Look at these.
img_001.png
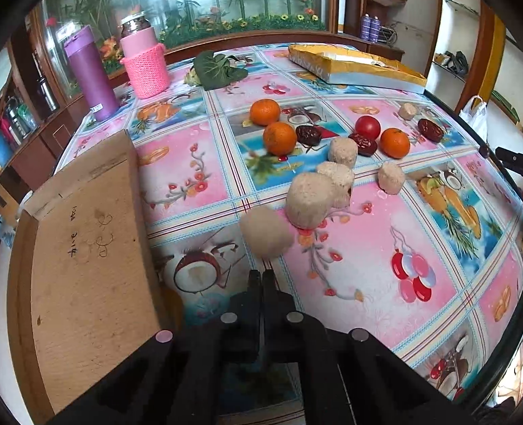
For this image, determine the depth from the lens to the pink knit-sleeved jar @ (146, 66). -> 0.266 m
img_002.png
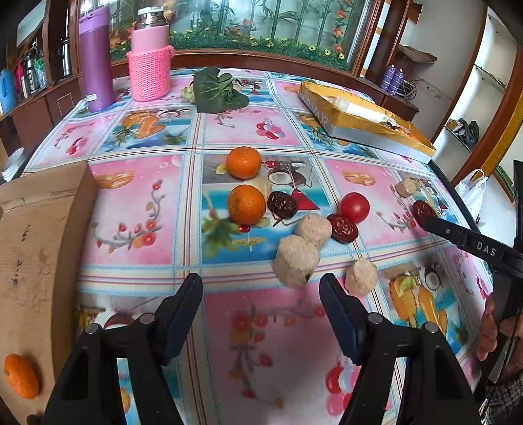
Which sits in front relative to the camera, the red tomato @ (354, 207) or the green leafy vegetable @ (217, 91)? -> the red tomato
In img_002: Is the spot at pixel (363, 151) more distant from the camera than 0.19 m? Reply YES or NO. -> YES
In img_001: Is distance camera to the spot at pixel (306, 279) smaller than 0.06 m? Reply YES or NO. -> NO
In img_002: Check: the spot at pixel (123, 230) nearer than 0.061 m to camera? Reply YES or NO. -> NO
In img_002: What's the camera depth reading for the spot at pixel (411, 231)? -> 0.204 m
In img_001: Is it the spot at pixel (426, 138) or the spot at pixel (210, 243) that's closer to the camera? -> the spot at pixel (210, 243)
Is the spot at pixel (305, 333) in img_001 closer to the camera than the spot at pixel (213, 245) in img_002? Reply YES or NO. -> YES
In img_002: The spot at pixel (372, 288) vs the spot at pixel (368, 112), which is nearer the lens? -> the spot at pixel (372, 288)
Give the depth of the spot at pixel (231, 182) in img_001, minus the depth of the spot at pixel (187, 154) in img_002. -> -0.039 m
